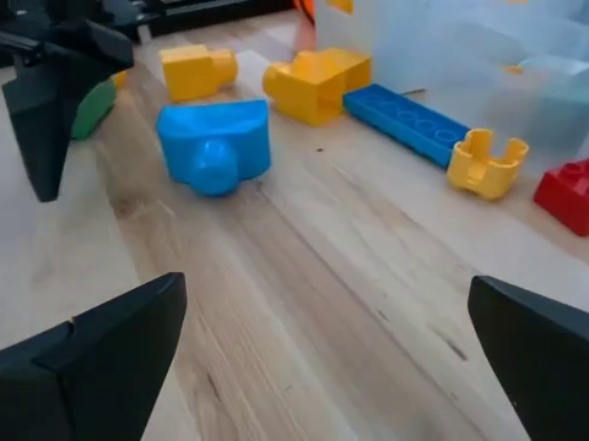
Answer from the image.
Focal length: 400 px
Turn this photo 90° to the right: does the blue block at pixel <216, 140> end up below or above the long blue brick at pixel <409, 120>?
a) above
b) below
a
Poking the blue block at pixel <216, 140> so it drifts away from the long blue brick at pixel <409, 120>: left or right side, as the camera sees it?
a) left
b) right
b
